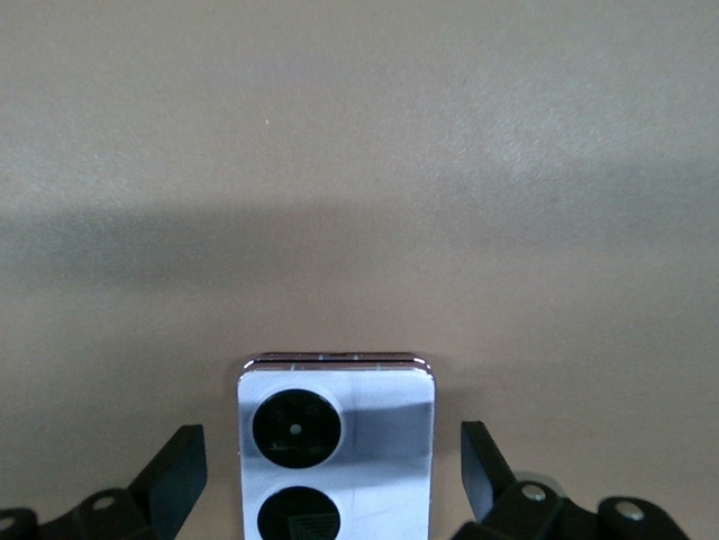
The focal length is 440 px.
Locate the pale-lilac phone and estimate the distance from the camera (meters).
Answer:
(337, 451), 0.158 meters

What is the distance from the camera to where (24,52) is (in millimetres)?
146

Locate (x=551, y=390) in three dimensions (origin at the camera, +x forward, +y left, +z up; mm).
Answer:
(175, -76, -48)

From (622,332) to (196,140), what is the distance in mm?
178

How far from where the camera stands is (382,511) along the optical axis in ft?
0.538

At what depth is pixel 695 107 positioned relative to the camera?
158mm

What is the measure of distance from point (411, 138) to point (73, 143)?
120mm

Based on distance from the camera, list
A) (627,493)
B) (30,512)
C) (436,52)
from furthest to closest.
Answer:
(627,493), (436,52), (30,512)

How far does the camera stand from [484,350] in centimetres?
17.1

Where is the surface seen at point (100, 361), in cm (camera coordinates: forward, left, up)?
(16.5, 10.0, -3.4)

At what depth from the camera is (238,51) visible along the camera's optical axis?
0.489 feet

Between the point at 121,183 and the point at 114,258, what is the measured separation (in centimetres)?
2.7

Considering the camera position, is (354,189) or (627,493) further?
(627,493)

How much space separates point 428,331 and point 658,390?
100 millimetres

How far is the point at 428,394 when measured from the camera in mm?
157

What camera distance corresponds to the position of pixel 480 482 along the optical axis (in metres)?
0.123

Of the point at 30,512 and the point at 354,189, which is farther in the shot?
the point at 354,189

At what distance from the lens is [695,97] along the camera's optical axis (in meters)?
0.158
